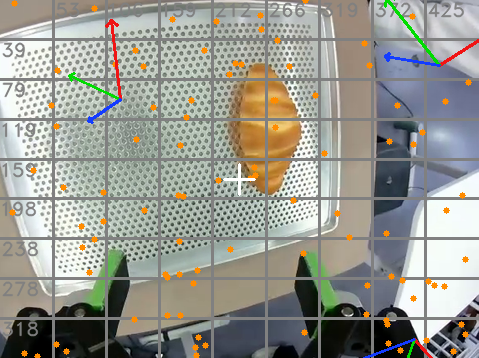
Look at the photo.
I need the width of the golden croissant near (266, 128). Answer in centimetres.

6.7 cm

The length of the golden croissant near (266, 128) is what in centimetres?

14.1 cm

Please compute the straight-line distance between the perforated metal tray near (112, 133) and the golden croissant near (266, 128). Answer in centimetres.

15.9 cm

